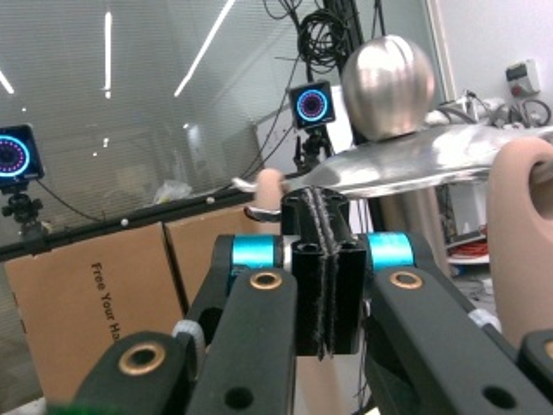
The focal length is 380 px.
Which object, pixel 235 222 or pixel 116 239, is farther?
pixel 235 222

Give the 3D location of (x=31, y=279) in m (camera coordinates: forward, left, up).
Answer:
(1.529, 1.008, -0.296)

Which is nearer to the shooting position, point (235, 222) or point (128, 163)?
point (235, 222)

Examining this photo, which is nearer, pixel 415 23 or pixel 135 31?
pixel 135 31

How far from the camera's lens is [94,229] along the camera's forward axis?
1.003 meters

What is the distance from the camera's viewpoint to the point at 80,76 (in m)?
2.495

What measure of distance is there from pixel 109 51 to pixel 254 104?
1.099 m

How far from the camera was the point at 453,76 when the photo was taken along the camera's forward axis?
341.6cm

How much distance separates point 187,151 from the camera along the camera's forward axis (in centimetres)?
280.3

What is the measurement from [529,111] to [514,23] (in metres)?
0.693

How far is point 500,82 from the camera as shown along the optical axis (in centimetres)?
306.3

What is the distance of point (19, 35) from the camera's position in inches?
92.31

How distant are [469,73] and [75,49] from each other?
313.2cm

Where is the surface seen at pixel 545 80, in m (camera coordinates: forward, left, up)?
(2.788, -1.996, 0.945)

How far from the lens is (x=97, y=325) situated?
64.89 inches

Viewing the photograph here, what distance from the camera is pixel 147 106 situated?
2.677 metres

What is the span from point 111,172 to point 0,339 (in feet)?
3.965
